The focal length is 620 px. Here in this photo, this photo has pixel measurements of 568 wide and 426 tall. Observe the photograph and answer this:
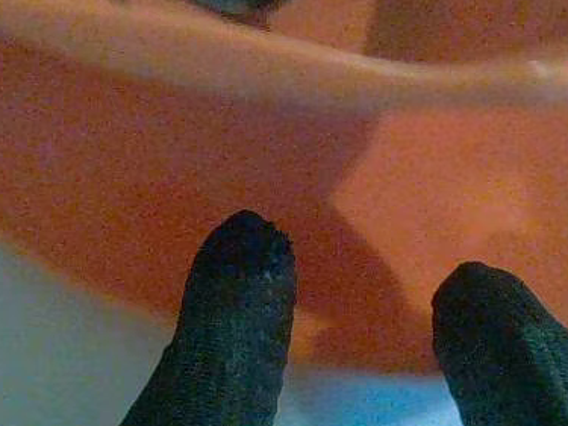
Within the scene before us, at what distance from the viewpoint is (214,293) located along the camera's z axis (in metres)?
0.08

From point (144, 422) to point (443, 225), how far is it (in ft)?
0.27

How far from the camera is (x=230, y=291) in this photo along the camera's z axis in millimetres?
79

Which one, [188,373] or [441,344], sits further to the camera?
[441,344]

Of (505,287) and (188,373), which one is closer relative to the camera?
(188,373)

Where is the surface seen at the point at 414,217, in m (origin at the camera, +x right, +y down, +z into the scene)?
(0.027, 0.001, 0.127)

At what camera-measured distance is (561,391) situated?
6.5 centimetres

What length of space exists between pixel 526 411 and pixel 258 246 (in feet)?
0.14

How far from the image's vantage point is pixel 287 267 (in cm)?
9.1

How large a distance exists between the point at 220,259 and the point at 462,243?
0.195 ft

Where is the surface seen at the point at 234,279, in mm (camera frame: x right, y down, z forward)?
(-7, 9, 81)

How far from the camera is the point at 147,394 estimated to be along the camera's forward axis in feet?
0.21

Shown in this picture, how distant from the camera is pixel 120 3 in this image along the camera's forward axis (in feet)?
0.43

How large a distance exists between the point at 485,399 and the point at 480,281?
1.8 centimetres

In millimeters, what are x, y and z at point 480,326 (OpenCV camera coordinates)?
(27, 16, 82)

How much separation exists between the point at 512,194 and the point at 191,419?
3.72 inches

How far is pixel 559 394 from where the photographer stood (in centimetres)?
6.5

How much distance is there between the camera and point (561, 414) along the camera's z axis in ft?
0.21

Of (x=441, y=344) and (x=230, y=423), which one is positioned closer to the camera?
(x=230, y=423)

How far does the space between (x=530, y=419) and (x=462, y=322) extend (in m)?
0.02

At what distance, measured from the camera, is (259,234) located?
0.09 m
